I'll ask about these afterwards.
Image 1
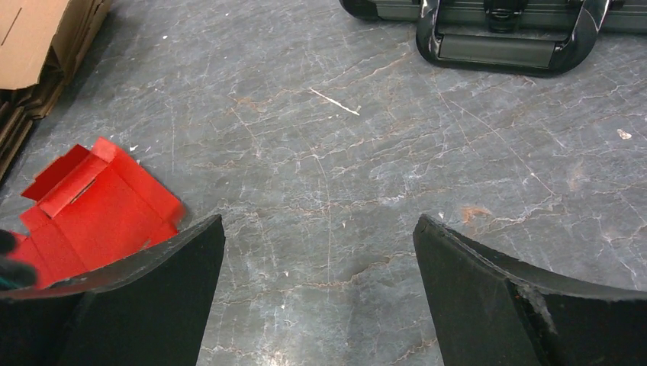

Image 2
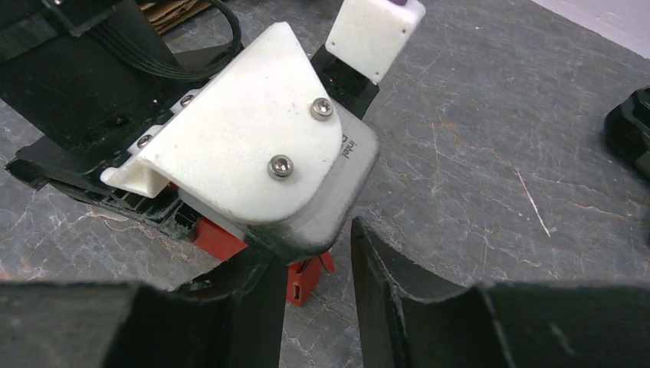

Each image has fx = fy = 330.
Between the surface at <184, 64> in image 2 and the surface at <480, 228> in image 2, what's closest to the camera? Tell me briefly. The surface at <184, 64> in image 2, by the look of it.
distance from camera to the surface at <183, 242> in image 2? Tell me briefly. Looks like 25.0 cm.
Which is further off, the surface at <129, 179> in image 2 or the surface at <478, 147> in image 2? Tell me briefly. The surface at <478, 147> in image 2 is deeper.
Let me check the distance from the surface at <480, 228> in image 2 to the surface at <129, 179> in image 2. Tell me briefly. About 26.5 cm apart.
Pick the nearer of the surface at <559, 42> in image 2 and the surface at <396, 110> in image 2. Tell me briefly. The surface at <396, 110> in image 2 is the nearer one.
